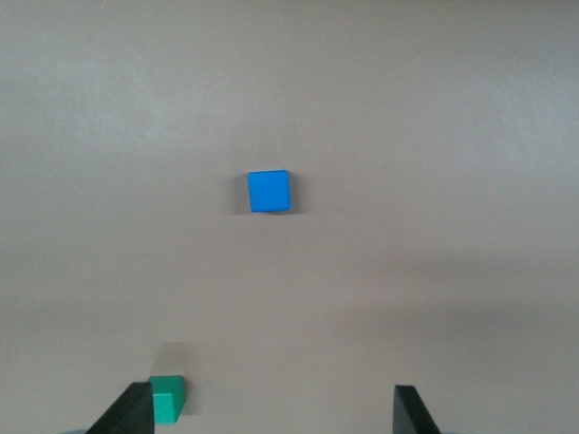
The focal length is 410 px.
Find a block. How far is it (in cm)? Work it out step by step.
Pixel: (267, 186)
Edges: (267, 172), (270, 212)
Size in pixels = sqrt((270 - 267)^2 + (212 - 172)^2) = 40 px
Physical size: about 5.0 cm
Distance = focal length * physical size / size in pixels = 410 * 5.0 / 40 = 51.2 cm
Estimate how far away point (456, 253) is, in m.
0.586
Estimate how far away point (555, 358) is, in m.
0.623
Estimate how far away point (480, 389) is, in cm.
63.0
